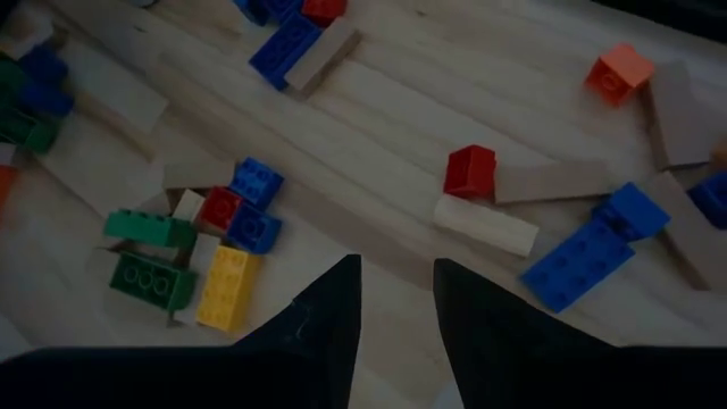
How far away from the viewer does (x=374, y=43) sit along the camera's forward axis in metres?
0.336

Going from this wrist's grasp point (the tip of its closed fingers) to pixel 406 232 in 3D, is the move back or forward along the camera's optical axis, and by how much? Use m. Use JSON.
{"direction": "forward", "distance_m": 0.184}

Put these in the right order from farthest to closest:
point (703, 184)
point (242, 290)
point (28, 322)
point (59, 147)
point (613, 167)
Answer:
point (59, 147), point (28, 322), point (242, 290), point (613, 167), point (703, 184)

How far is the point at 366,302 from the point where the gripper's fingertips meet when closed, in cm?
18.8

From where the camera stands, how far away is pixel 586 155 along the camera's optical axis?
274mm

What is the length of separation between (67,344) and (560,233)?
0.445 m

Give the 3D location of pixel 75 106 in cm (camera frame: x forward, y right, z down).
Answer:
(41.0, -32.7, -11.3)

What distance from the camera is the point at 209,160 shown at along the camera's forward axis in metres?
0.335

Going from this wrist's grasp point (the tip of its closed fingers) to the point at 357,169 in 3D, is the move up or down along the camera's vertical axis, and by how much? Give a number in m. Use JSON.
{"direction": "up", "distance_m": 0.050}

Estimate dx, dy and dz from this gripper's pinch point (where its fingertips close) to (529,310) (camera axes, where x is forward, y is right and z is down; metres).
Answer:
(-0.038, 0.021, 0.002)

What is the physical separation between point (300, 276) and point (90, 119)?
0.307 meters

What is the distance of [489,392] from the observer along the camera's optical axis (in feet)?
0.238

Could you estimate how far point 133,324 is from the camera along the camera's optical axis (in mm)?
333

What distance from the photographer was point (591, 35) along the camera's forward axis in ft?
0.956

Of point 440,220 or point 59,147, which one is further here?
point 59,147

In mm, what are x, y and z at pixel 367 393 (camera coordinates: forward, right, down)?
(274, 0, 139)

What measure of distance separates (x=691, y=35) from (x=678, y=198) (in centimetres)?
13.1

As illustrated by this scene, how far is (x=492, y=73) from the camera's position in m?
0.304

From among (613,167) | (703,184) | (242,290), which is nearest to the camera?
(703,184)

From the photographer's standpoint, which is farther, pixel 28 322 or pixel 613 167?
pixel 28 322

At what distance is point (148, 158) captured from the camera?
0.370 m

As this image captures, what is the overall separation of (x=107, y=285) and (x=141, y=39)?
27.0 centimetres

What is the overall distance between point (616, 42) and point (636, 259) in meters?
0.168

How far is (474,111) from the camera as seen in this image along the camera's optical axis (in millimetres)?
301

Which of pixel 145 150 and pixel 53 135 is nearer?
pixel 145 150

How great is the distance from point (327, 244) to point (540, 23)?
0.834ft

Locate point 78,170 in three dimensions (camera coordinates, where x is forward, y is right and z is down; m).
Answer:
(0.389, -0.306, -0.038)
